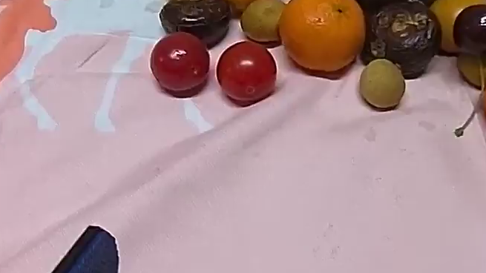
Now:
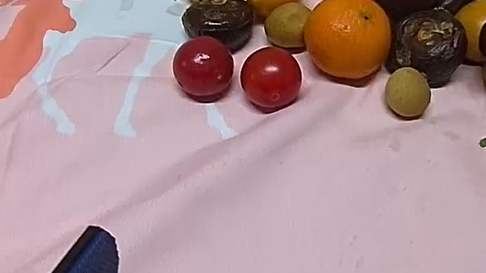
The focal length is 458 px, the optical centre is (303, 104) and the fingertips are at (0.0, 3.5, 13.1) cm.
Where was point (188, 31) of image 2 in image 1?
[166, 27]
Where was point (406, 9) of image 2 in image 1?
[380, 1]
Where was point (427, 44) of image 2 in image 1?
[402, 36]
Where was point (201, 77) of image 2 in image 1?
[178, 72]
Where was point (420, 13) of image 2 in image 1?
[394, 5]
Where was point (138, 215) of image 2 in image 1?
[117, 208]
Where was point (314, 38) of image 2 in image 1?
[289, 32]
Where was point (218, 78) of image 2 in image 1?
[194, 73]
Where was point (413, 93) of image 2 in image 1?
[387, 83]
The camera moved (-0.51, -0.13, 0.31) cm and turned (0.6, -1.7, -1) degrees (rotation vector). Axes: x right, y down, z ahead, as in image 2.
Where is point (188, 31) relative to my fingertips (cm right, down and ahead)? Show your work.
Same point in image 1: (166, 27)
Lens distortion: small
Corrected for the turn = (166, 27) rotated by (-0.6, 1.7, 1) degrees = (182, 30)
Parallax in x = 182 - 188 = -6 px, too small to triangulate
Depth ≈ 24.8 cm
Right of the camera ≈ -6.4 cm
Down from the camera ≈ -4.1 cm
Offset = (right, down, depth) - fingertips = (-6.4, -4.1, 24.8) - (0.0, 3.5, 13.1) = (-6.4, -7.6, 11.7) cm
Between the fingers? no
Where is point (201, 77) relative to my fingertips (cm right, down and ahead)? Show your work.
Same point in image 1: (178, 72)
Lens distortion: small
Corrected for the turn = (178, 72) rotated by (-0.6, 1.7, 1) degrees = (193, 75)
Parallax in x = 193 - 201 = -8 px, too small to triangulate
Depth ≈ 21.9 cm
Right of the camera = (x - centre x) · depth / focal length = (201 - 303) · 21.9 / 458 = -4.9 cm
Down from the camera = (y - centre y) · depth / focal length = (77 - 104) · 21.9 / 458 = -1.3 cm
Offset = (right, down, depth) - fingertips = (-4.9, -1.3, 21.9) - (0.0, 3.5, 13.1) = (-4.9, -4.8, 8.8) cm
Between the fingers? no
